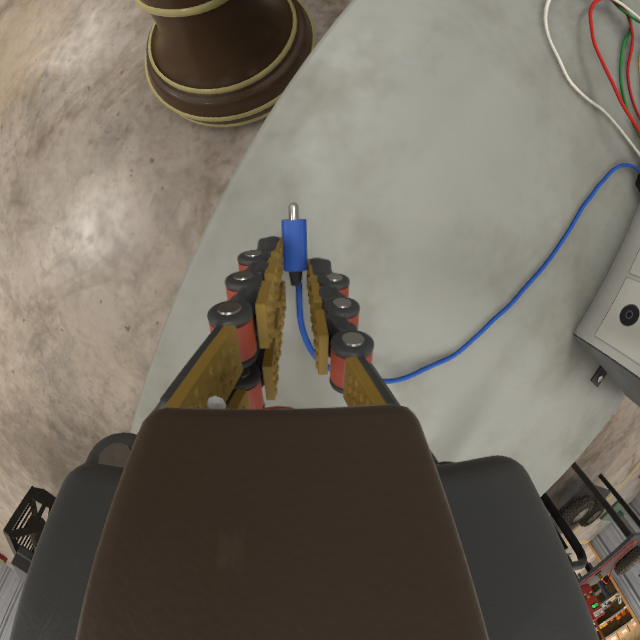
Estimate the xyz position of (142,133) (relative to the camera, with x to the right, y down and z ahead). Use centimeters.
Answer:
(-61.8, -64.9, 89.2)

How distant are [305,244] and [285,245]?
0.035ft

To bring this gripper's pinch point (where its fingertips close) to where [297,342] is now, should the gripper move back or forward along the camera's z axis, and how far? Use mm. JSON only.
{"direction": "forward", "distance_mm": 78}

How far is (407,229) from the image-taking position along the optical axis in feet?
0.72

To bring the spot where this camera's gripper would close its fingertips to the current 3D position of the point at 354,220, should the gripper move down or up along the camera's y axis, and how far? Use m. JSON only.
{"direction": "up", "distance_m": 0.051}

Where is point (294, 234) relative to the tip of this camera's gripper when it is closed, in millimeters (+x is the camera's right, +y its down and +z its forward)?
(-1, -28, 0)

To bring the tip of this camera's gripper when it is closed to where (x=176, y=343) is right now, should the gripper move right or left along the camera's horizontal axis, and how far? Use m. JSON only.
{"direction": "left", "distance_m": 0.100}

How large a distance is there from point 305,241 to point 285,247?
1.1 centimetres

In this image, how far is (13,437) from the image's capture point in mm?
1343

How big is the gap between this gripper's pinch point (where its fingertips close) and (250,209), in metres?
0.08

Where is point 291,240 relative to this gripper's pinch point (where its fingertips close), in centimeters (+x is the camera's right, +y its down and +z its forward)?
(-0.2, -2.5, 0.2)

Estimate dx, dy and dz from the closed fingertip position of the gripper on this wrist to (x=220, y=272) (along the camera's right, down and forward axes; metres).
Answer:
(-0.058, -0.017, 0.055)

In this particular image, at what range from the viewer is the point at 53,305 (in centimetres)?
108.3

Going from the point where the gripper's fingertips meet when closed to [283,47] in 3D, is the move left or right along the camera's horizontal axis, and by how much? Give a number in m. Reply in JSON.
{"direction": "left", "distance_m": 0.085}

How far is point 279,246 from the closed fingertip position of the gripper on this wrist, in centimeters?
2.3

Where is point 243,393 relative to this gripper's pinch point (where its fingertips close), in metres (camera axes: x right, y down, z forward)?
(-0.013, 0.041, -0.061)

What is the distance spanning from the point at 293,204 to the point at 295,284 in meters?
0.04

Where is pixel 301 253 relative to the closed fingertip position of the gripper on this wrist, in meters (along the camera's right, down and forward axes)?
(0.003, -0.019, 0.005)

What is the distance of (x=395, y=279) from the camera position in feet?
0.76

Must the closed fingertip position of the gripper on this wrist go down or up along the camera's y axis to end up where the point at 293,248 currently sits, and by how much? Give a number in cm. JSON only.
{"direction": "up", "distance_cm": 2.1}
